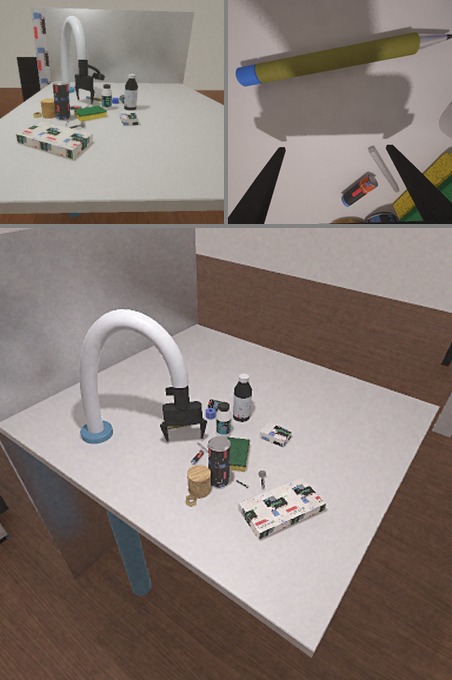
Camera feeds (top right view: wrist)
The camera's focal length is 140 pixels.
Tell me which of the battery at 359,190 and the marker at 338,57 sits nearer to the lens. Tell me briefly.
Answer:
It looks like the marker is nearer.
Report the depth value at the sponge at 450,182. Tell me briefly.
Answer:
Estimated at 14.5 cm.
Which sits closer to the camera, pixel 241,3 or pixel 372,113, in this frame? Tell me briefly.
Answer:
pixel 241,3
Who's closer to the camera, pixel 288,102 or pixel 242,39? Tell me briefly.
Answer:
pixel 242,39
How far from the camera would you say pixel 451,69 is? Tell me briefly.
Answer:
Depth: 11.2 cm.
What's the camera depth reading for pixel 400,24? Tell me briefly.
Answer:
9.2 cm from the camera.
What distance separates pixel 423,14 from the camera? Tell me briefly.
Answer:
Close to 9.1 cm.
